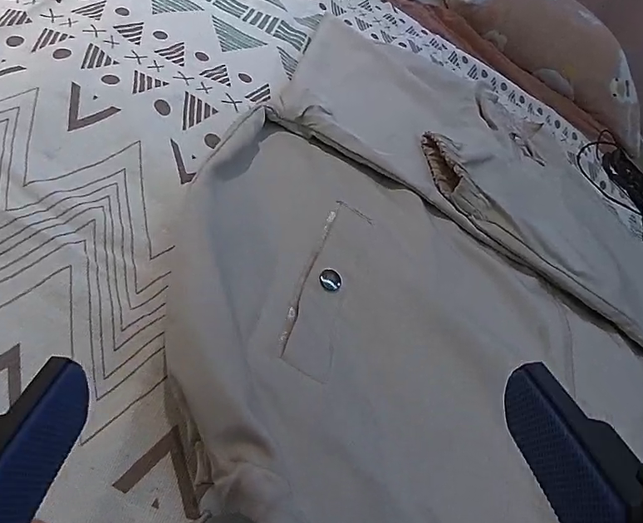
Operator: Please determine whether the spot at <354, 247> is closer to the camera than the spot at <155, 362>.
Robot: No.
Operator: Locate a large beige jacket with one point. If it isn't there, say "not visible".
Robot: <404, 321>
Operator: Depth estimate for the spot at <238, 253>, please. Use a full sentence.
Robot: The camera's distance to the spot at <238, 253> comes out to 293 millimetres.
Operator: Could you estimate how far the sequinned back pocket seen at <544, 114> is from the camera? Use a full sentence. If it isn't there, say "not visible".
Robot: not visible
